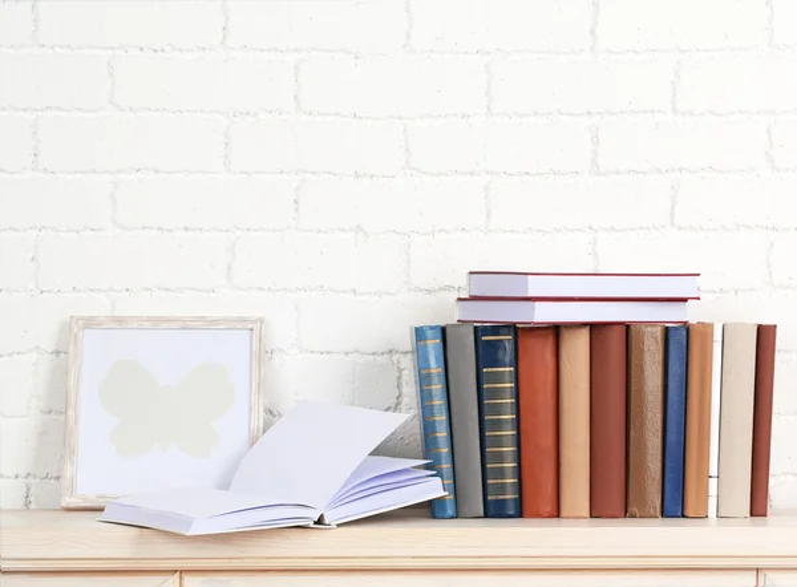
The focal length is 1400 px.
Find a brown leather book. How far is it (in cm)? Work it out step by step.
Position in the image: (698, 420)
Endpoints: (695, 517), (700, 324)
Size in pixels = sqrt((700 - 695)^2 + (517 - 324)^2) = 193 px
Real size ≈ 20.1 cm
Distance = focal length * real size / size in pixels = 1400 * 20.1 / 193 = 145.8 cm
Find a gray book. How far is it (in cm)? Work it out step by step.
Position in the image: (464, 419)
Endpoints: (458, 324), (470, 517)
Size in pixels = sqrt((470 - 458)^2 + (517 - 324)^2) = 193 px
Real size ≈ 20.2 cm
Distance = focal length * real size / size in pixels = 1400 * 20.2 / 193 = 146.5 cm
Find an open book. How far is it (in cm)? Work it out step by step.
Position in the image: (294, 480)
Endpoints: (100, 519), (427, 461)
Size in pixels = sqrt((427 - 100)^2 + (519 - 461)^2) = 332 px
Real size ≈ 33.7 cm
Distance = focal length * real size / size in pixels = 1400 * 33.7 / 332 = 142.1 cm
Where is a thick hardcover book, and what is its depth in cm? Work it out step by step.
Position in the image: (582, 284)
Endpoints: (468, 284), (699, 290)
Size in pixels = sqrt((699 - 468)^2 + (290 - 284)^2) = 231 px
Real size ≈ 24.2 cm
Distance = focal length * real size / size in pixels = 1400 * 24.2 / 231 = 146.7 cm
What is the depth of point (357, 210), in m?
1.609
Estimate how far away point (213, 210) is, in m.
1.604
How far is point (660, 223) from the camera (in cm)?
161.6
